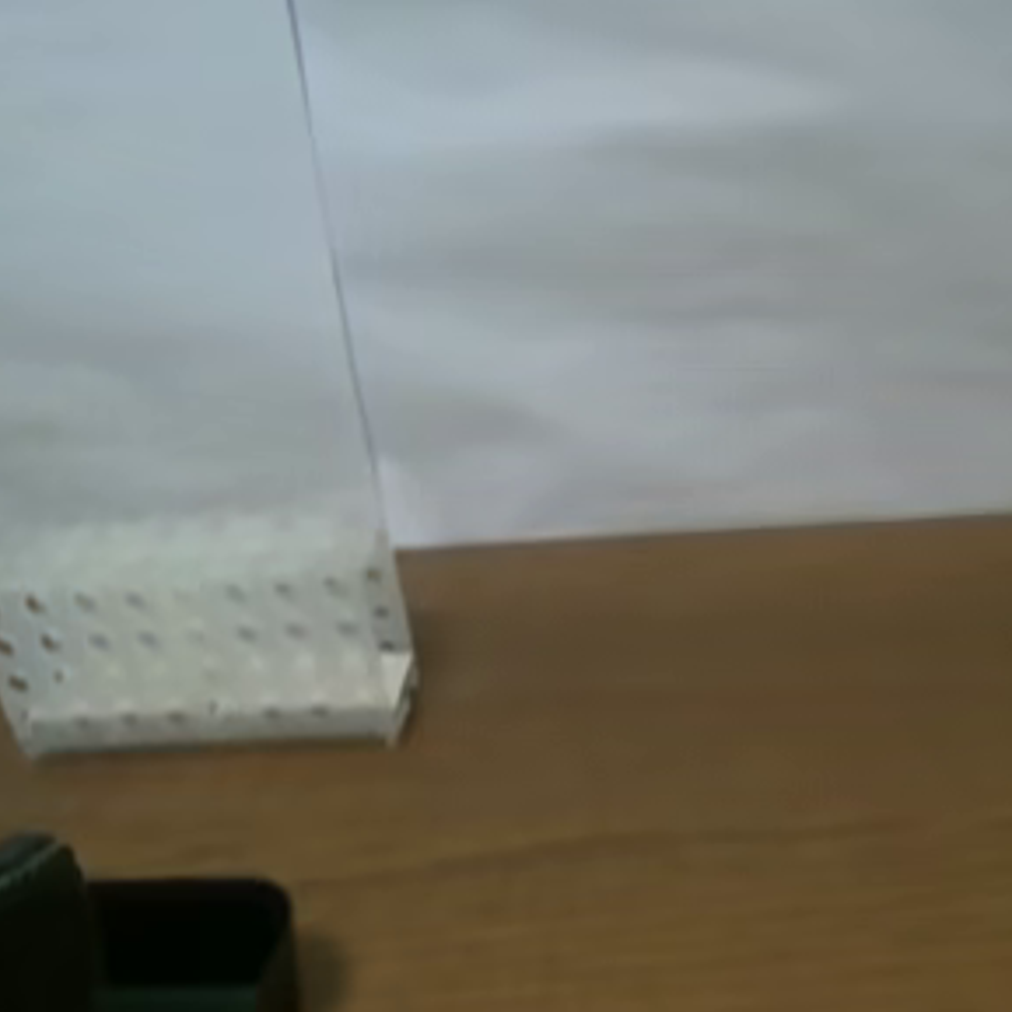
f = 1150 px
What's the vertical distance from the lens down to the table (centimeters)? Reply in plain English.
The camera is at 29.7 cm.
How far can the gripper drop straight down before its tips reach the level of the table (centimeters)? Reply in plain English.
I'd estimate 22.6 cm.
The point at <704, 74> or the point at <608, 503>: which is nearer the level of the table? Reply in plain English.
The point at <608, 503> is lower.
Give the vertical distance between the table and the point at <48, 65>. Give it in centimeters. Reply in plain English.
It's 27.9 cm up.
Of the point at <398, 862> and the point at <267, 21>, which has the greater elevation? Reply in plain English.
The point at <267, 21> is higher.
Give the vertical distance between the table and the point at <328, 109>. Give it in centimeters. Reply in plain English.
It's 24.6 cm up.
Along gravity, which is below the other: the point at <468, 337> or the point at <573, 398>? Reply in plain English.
The point at <573, 398> is lower.
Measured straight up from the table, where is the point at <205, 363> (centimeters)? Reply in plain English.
Its height is 12.1 cm.
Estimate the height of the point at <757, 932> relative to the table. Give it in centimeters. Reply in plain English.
Its height is 0.0 cm.
